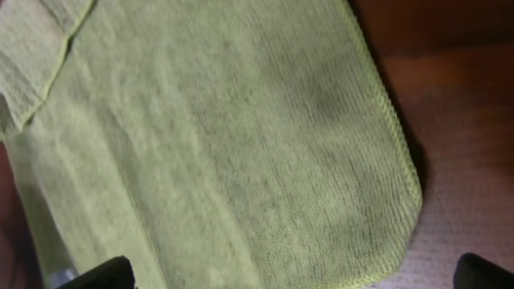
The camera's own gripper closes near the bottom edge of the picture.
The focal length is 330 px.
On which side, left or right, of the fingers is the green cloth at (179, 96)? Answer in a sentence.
The lateral correction needed for the green cloth is to the left.

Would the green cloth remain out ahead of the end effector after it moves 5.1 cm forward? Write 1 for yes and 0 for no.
1

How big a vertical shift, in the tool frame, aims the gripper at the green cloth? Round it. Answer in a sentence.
Aligning the fingers with the green cloth, as seen in the wrist camera, takes a vertical move of 3 cm up.

